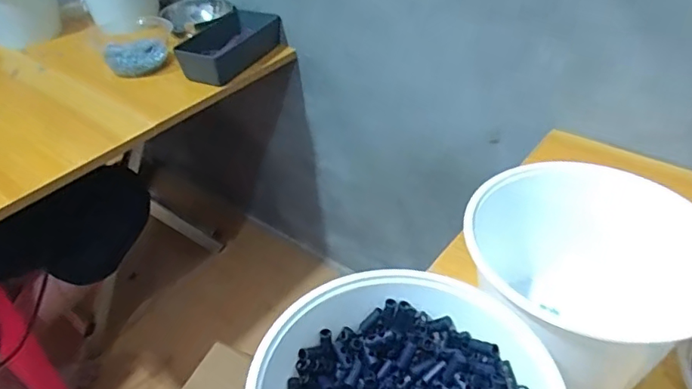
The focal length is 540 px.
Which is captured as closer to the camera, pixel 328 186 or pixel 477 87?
pixel 477 87

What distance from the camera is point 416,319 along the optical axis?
0.367 m

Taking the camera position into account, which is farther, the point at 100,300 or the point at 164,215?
the point at 164,215

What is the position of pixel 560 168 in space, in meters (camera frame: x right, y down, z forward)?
(0.166, -0.020, 0.427)

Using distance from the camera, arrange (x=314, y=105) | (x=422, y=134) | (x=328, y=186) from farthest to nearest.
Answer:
(x=328, y=186), (x=314, y=105), (x=422, y=134)

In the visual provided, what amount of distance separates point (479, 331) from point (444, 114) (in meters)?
0.482

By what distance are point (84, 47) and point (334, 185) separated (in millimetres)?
552

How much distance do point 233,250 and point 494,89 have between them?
745mm

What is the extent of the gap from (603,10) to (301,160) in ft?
2.099

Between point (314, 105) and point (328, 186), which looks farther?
point (328, 186)

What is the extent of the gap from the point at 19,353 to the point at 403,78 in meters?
0.697

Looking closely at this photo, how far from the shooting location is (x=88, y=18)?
1.051 metres

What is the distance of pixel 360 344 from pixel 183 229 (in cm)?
90.0

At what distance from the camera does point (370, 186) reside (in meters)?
0.991

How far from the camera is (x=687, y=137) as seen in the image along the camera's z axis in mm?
621

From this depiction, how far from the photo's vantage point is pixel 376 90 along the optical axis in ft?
2.796

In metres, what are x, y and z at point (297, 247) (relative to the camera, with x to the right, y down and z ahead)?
(-0.111, 0.120, 1.218)

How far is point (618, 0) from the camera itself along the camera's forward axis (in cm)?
57.2

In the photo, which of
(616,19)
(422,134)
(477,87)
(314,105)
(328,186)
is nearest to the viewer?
(616,19)

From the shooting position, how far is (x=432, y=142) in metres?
0.831

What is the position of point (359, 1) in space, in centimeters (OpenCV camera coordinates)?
(2.0, -28.9, 79.9)

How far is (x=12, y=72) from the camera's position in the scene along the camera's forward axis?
860 mm

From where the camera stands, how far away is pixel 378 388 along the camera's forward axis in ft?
1.158
